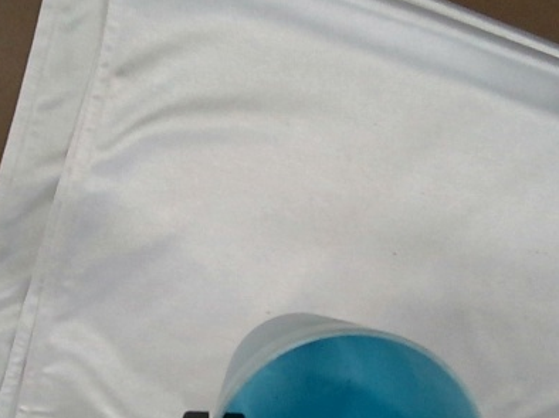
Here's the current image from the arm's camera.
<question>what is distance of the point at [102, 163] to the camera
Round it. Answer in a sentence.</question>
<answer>The distance from the camera to the point at [102, 163] is 38 centimeters.</answer>
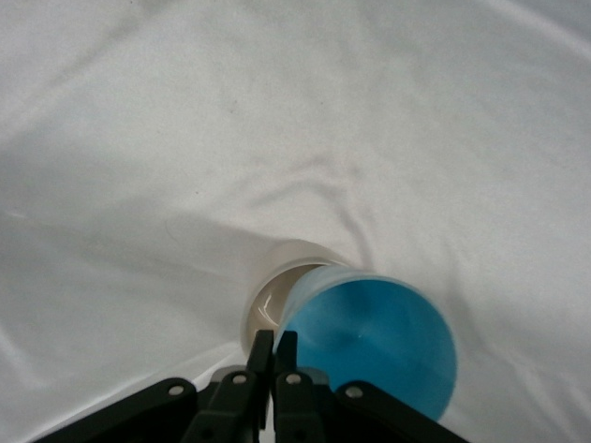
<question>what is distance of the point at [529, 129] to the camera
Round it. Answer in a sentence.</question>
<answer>The distance from the camera to the point at [529, 129] is 32 centimeters.</answer>
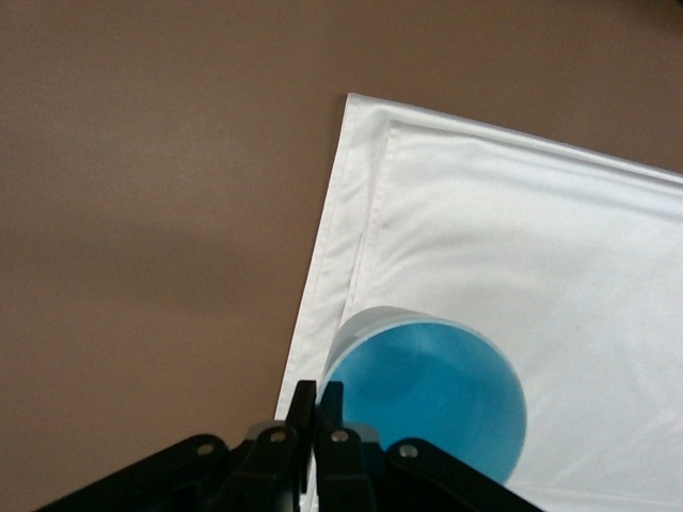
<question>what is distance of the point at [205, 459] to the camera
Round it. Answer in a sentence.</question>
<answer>The distance from the camera to the point at [205, 459] is 11 centimeters.</answer>
